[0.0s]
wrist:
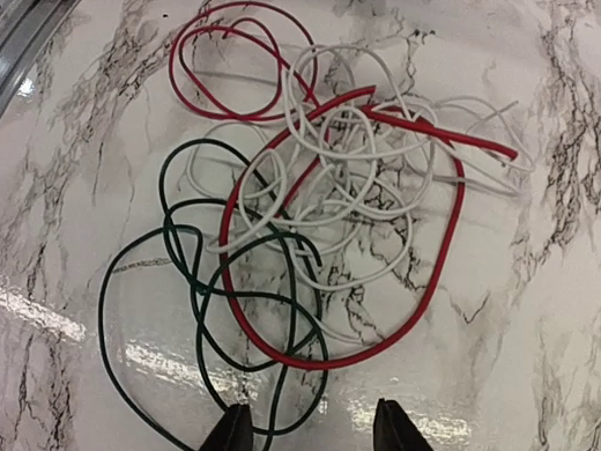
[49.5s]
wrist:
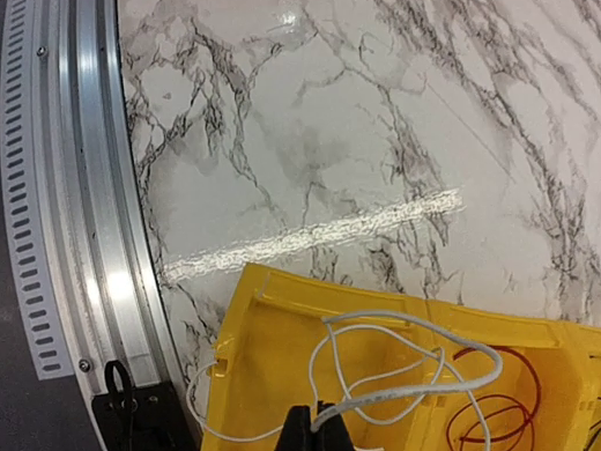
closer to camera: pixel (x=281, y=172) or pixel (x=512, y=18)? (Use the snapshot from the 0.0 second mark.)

pixel (x=281, y=172)

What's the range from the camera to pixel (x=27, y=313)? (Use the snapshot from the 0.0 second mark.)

~14.2 centimetres

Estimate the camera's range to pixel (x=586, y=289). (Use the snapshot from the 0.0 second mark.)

~15.2 centimetres

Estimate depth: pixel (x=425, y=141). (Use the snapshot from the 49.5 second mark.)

~29.8 centimetres

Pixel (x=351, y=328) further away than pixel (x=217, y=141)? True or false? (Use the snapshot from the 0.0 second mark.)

false

